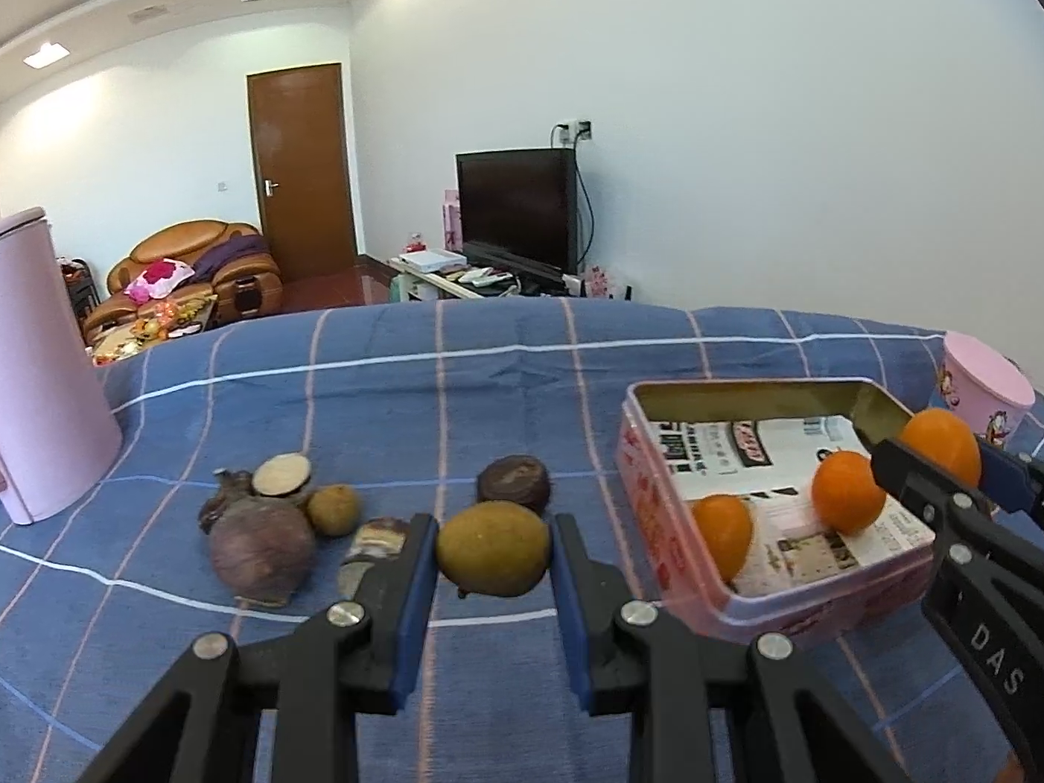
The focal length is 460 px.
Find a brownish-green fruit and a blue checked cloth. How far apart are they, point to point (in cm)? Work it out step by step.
Brownish-green fruit: at (495, 550), depth: about 10.2 cm
Blue checked cloth: at (511, 742), depth: about 12.7 cm
Gap across the image: about 8.2 cm
Depth gap = 12.7 - 10.2 = 2.5 cm
Straight-line distance = sqrt(gap across the image^2 + depth gap^2) = sqrt(8.2^2 + 2.5^2) = 8.6 cm
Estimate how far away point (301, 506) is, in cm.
21.1
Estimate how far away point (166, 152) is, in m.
2.683
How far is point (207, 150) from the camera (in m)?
2.897
